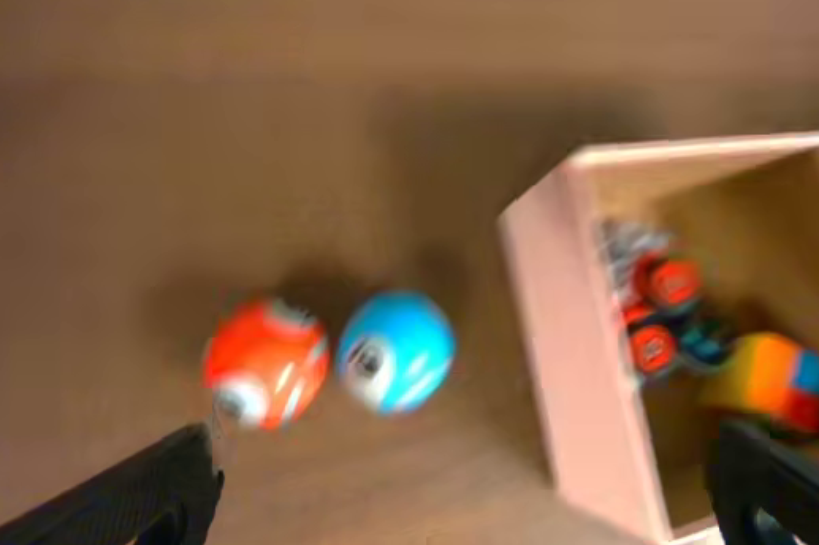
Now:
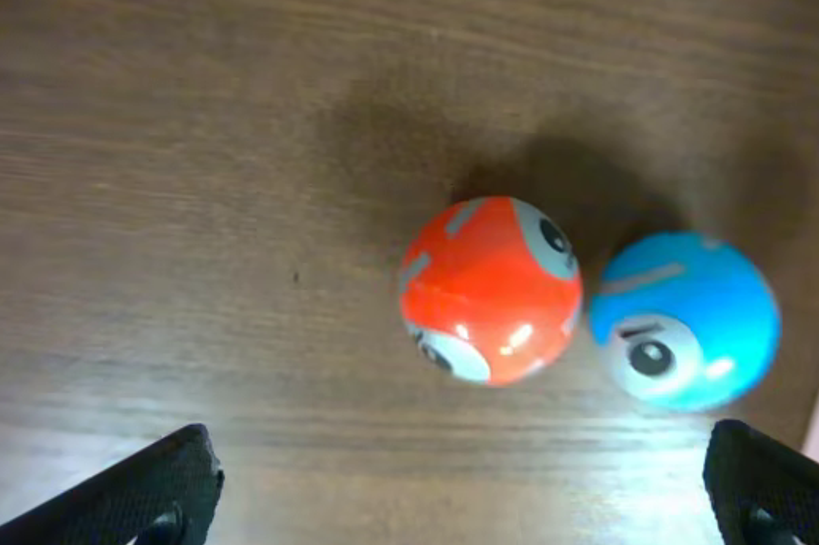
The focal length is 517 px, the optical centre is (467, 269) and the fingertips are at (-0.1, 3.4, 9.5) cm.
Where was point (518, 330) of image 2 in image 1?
[281, 373]
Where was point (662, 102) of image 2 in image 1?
[359, 240]
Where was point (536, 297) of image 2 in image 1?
[285, 343]
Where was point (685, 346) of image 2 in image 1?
[382, 348]
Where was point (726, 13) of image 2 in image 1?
[378, 189]
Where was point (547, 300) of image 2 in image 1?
[294, 347]
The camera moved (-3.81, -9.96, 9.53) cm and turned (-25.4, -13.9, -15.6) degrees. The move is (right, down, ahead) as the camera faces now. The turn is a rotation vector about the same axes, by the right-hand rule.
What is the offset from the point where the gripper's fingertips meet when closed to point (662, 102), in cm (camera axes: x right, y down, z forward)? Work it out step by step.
In image 1: (359, 240)
Lens distortion: small
With the camera's turn undone = (359, 240) rotated by (25.4, 13.9, 15.6) degrees = (528, -23)
Disparity in x = 528 - 662 = -134 px
Pixels from centre = 528 - 467 = 61 px
Depth = (focal length * move right - pixels from centre * move ahead) / disparity = (517 * (-3.81) - 61 * 9.53) / (-134) = (-1969.77 - 581.33) / (-134) = -2551.1 / (-134) = 19.0 cm
Right of the camera = (x - centre x) * depth / focal length = (662 - 467) * 19.0 / 517 = 7.2 cm
Down from the camera = (y - centre y) * depth / focal length = (102 - 269) * 19.0 / 517 = -6.1 cm
From the fingertips = (right, down, depth) - fingertips = (7.2, -6.1, 19.0) - (-0.1, 3.4, 9.5) = (7.3, -9.5, 9.5) cm
Between the fingers? no
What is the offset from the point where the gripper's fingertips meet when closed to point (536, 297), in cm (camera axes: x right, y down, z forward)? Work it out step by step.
In image 1: (285, 343)
Lens distortion: small
With the camera's turn undone = (285, 343) rotated by (25.4, 13.9, 15.6) degrees = (431, 77)
Disparity in y = 77 - 297 = -220 px
Pixels from centre = 77 - 269 = -192 px
Depth = (focal length * move down - pixels from centre * move ahead) / disparity = (517 * (-9.96) - (-192) * 9.53) / (-220) = (-5149.32 - (-1829.76)) / (-220) = -3319.56 / (-220) = 15.1 cm
Right of the camera = (x - centre x) * depth / focal length = (536 - 467) * 15.1 / 517 = 2.0 cm
Down from the camera = (y - centre y) * depth / focal length = (297 - 269) * 15.1 / 517 = 0.8 cm
From the fingertips = (right, down, depth) - fingertips = (2.0, 0.8, 15.1) - (-0.1, 3.4, 9.5) = (2.1, -2.6, 5.6) cm
Between the fingers? no
